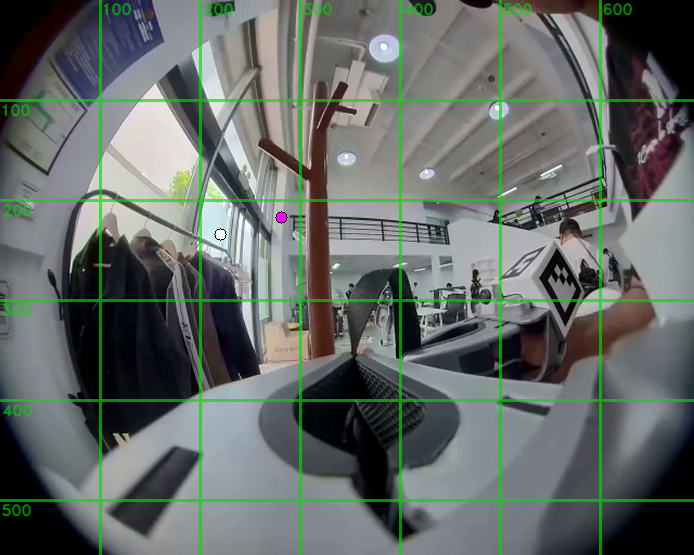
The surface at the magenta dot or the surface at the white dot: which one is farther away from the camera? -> the surface at the magenta dot
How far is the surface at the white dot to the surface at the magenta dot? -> approximately 2.32 m
